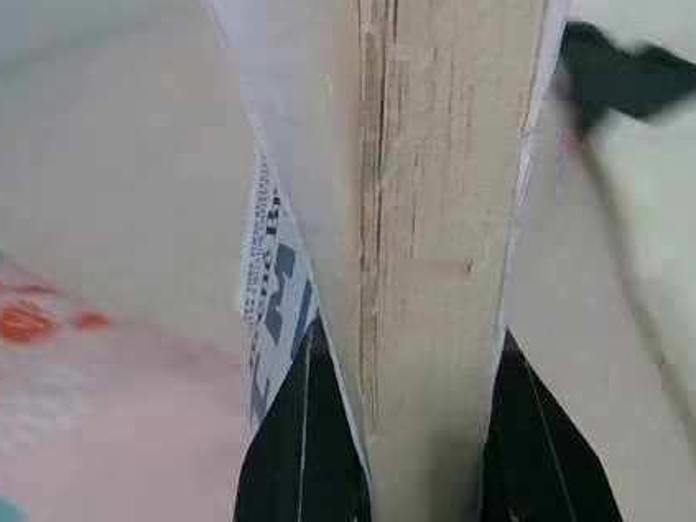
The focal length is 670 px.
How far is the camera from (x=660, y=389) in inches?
14.99

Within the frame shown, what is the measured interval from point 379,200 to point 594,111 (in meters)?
0.45

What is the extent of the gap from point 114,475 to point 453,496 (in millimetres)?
291

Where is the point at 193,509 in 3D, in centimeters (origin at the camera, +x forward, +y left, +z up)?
(32.0, 7.3, -11.7)

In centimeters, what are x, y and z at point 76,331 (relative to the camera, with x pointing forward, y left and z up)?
(40.7, 16.6, -4.3)

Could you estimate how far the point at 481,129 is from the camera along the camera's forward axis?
0.213ft

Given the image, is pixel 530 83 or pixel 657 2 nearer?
pixel 530 83

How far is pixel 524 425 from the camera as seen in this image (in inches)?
2.87

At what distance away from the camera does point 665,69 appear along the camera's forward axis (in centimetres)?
46.8

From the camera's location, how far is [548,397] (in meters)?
0.08

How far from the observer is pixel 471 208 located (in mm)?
67

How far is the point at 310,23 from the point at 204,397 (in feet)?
1.01

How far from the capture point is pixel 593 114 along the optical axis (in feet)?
1.54

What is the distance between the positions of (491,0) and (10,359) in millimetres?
391

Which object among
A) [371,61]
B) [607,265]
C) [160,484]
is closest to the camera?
[371,61]

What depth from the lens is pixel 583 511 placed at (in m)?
0.07

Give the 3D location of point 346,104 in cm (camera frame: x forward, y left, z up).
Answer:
(6.8, 0.0, 1.6)

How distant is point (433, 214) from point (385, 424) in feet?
0.07

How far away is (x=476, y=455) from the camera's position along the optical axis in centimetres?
7.3

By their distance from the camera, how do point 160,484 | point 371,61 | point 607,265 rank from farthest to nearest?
point 607,265 → point 160,484 → point 371,61

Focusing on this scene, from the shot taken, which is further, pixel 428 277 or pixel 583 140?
pixel 583 140

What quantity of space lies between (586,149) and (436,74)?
0.47m

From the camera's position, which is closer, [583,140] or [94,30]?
[583,140]
